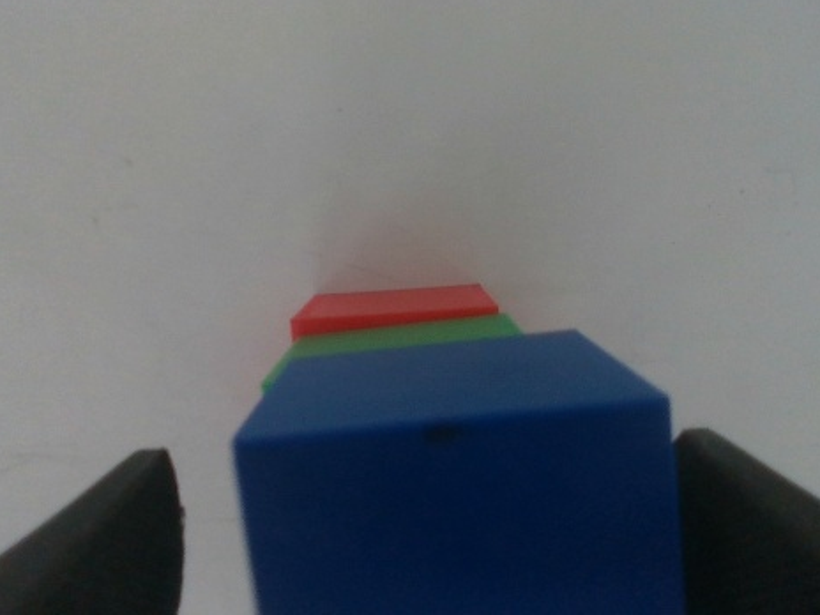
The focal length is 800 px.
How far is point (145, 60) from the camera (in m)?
0.224
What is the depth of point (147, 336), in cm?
23.3
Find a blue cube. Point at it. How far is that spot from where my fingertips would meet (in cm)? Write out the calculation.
Where the fingertips would meet: pixel (440, 493), depth ≈ 11.9 cm
Blue cube: pixel (460, 479), depth ≈ 10.6 cm
Forward = object depth - fingertip depth = 10.6 - 11.9 = -1.3 cm
Right of the fingertips ≈ 0.2 cm
Down from the fingertips ≈ -0.5 cm
Total distance = √(forward² + right² + down²) = √((-1.3)² + 0.2² + (-0.5)²) = 1.4 cm
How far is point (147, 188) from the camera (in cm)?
22.8
